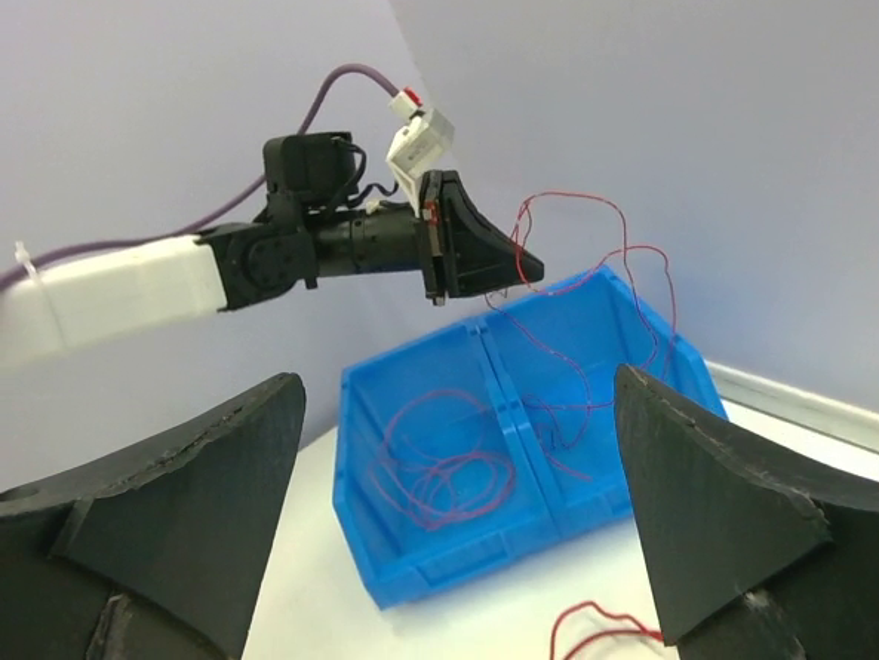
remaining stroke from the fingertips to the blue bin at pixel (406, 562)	56 mm
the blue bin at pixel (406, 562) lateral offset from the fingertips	Left 48 mm
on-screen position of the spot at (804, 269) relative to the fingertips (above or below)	Above
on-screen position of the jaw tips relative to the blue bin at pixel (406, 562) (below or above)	Above
